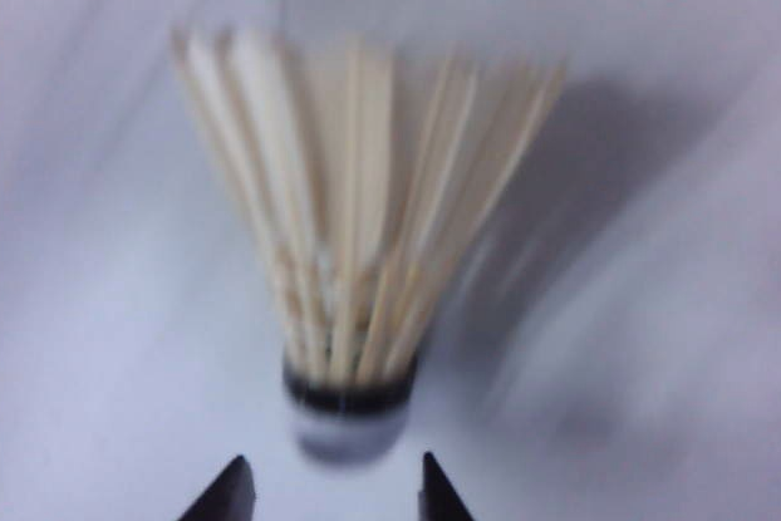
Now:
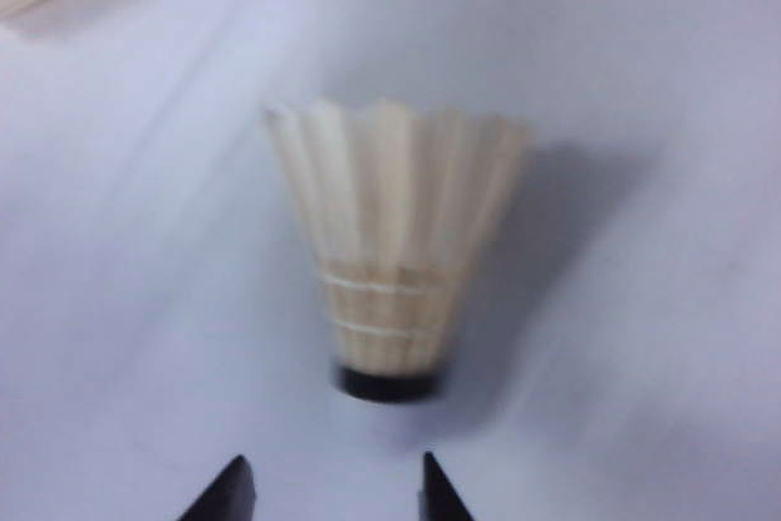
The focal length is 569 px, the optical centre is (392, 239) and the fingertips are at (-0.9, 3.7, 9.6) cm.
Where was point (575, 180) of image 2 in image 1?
[607, 130]
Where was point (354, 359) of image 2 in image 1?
[310, 370]
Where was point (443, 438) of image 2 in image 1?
[413, 443]
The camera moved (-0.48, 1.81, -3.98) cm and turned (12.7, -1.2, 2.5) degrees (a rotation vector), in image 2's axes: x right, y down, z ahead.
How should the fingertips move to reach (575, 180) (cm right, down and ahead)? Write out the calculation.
Same point in image 1: (607, 130)
Lens distortion: small
With the camera's turn undone = (607, 130) rotated by (-12.7, 1.2, -2.5) degrees = (614, 248)
Shift in y = 248 − 180 = 68 px
Pixels from centre = 248 − 239 = 9 px
Depth = (focal length × move down − pixels from centre × move ahead) / shift = (569 × 1.81 − 9 × (-3.98)) / 68 = (1029.89 − (-35.82)) / 68 = 1065.71 / 68 = 15.7 cm
Right of the camera = (x − centre x) × depth / focal length = (575 − 392) × 15.7 / 569 = 5.0 cm
Down from the camera = (y − centre y) × depth / focal length = (180 − 239) × 15.7 / 569 = -1.6 cm
From the fingertips = (right, down, depth) − fingertips = (5.0, -1.6, 15.7) − (-0.9, 3.7, 9.6) = (5.9, -5.3, 6.1) cm
Would closing now pinch that exact spot? no
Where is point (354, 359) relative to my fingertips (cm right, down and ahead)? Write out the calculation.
Same point in image 1: (310, 370)
Lens distortion: small
With the camera's turn undone = (310, 370) rotated by (-12.7, 1.2, -2.5) degrees = (325, 515)
Shift in y = 515 − 359 = 156 px
Pixels from centre = 515 − 239 = 276 px
Depth = (focal length × move down − pixels from centre × move ahead) / shift = (569 × 1.81 − 276 × (-3.98)) / 156 = (1029.89 − (-1098.48)) / 156 = 2128.37 / 156 = 13.6 cm
Right of the camera = (x − centre x) × depth / focal length = (354 − 392) × 13.6 / 569 = -0.9 cm
Down from the camera = (y − centre y) × depth / focal length = (359 − 239) × 13.6 / 569 = 2.9 cm
From the fingertips = (right, down, depth) − fingertips = (-0.9, 2.9, 13.6) − (-0.9, 3.7, 9.6) = (0.0, -0.8, 4.0) cm
Would closing now pinch that exact spot? no
